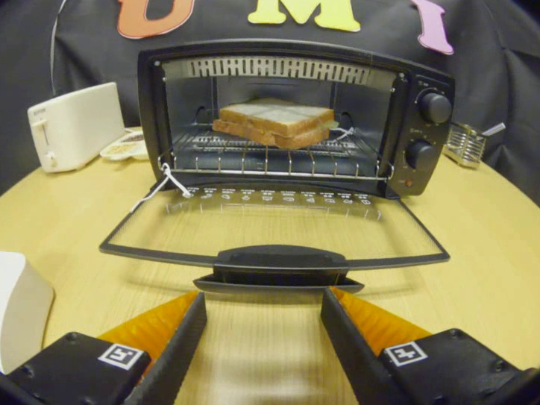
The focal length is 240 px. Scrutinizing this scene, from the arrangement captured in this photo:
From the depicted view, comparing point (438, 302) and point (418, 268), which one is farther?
point (418, 268)

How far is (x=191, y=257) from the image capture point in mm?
139

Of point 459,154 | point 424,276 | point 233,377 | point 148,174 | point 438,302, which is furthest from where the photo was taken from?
point 459,154

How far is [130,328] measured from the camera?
88mm

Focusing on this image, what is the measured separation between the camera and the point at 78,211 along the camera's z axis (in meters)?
0.247

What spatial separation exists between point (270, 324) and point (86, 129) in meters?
0.471

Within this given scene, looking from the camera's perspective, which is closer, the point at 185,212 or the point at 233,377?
the point at 233,377

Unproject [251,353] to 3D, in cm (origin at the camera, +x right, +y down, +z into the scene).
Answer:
(-1.1, 10.9, 12.6)

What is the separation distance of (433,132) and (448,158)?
1.204 feet

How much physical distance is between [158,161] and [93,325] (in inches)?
7.73

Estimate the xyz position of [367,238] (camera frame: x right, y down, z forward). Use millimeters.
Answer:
(97, 40, 228)

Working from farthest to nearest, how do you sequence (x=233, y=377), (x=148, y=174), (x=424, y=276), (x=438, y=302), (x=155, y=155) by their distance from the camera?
(x=148, y=174) → (x=155, y=155) → (x=424, y=276) → (x=438, y=302) → (x=233, y=377)

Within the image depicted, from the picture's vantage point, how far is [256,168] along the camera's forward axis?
25.9cm

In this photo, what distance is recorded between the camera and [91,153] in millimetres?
368

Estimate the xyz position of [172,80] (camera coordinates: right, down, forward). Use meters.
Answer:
(-0.098, -0.144, 0.206)

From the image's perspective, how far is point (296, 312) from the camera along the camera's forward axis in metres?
0.155

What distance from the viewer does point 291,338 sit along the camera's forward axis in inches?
5.38

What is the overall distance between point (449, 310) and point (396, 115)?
21.8cm

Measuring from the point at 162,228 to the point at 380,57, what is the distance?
0.285 m

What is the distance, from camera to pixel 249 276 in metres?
0.139

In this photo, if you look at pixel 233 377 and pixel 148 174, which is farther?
pixel 148 174

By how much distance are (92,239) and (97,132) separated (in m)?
0.310

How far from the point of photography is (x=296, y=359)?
0.122 metres
